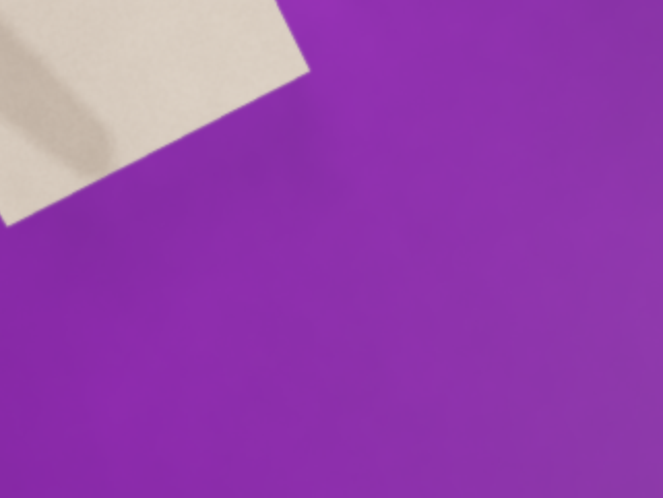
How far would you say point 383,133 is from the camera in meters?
0.24

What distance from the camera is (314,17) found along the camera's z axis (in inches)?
9.34

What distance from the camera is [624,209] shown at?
254mm

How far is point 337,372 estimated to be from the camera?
25.7 cm

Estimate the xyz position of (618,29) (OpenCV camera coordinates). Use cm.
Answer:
(5.5, -4.2, 24.4)

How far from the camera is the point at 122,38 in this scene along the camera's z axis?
0.20 m

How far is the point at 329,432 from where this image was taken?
260mm

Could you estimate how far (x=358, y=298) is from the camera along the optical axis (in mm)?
253

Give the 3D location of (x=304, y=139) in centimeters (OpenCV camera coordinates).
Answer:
(-0.5, -2.2, 24.3)

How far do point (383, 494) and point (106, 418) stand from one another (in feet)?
0.20

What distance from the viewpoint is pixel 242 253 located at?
248 mm

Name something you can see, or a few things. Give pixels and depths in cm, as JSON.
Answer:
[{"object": "block", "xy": [65, 11], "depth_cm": 19.9}]
